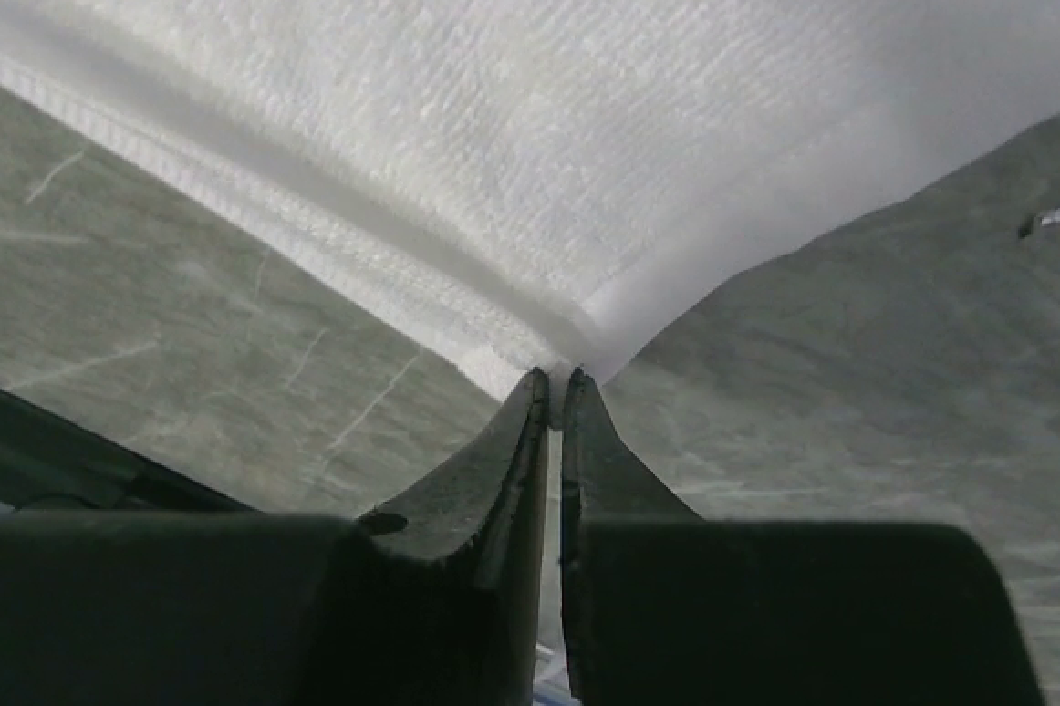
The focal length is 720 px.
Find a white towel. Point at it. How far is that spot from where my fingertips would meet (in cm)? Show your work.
Where the fingertips would meet: at (558, 390), depth ~ 14.9 cm
White towel: at (522, 103), depth ~ 12.1 cm
Forward = object depth - fingertip depth = 12.1 - 14.9 = -2.8 cm
Right of the fingertips ~ -0.5 cm
Down from the fingertips ~ -5.2 cm
Total distance = sqrt(forward**2 + right**2 + down**2) = sqrt((-2.8)**2 + (-0.5)**2 + (-5.2)**2) = 5.9 cm
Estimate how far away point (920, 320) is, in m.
0.14
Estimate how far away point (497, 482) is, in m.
0.09
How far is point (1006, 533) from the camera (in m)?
0.19
